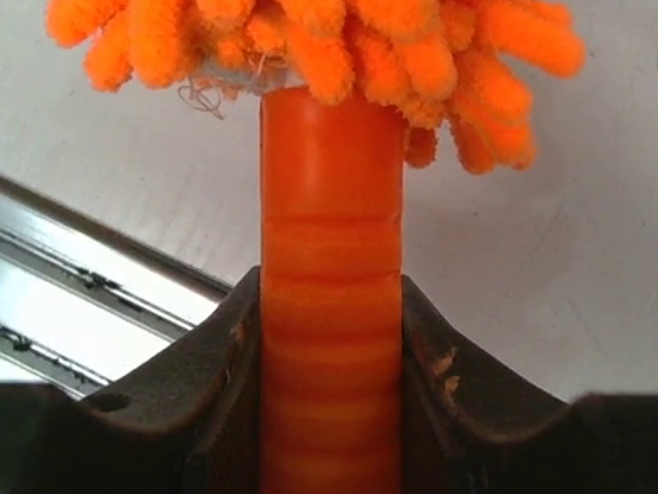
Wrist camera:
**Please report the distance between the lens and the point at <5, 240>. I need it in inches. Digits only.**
8.8

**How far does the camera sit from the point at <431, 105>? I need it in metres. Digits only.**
0.104

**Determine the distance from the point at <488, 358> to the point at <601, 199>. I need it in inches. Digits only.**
5.1

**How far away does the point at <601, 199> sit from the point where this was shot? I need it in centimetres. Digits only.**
20.6

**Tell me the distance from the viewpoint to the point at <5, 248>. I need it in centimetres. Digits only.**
22.4

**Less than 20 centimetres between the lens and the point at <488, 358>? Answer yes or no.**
Yes.

